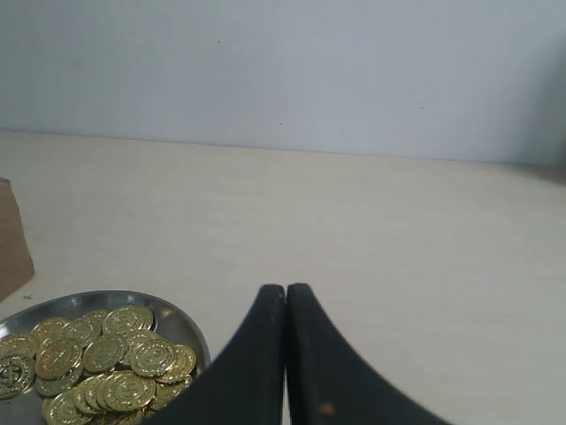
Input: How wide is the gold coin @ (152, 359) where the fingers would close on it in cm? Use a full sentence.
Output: The real-world width of the gold coin @ (152, 359) is close to 3.1 cm.
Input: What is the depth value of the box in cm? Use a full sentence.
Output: The box has a depth from the camera of 41.6 cm.
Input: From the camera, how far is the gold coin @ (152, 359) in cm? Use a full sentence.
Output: As far as I can tell, the gold coin @ (152, 359) is 32.7 cm from the camera.
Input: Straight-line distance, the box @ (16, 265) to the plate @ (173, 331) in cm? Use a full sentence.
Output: The straight-line distance between the box @ (16, 265) and the plate @ (173, 331) is 17.9 cm.
